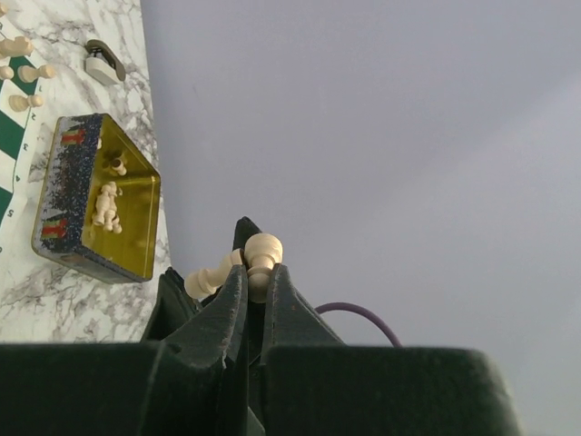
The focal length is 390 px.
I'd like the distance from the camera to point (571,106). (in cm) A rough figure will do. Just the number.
68
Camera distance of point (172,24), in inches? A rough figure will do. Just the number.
29
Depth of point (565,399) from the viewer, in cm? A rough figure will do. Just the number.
76
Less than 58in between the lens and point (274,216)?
Yes
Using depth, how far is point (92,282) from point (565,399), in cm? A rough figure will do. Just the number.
87
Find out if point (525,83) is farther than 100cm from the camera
No
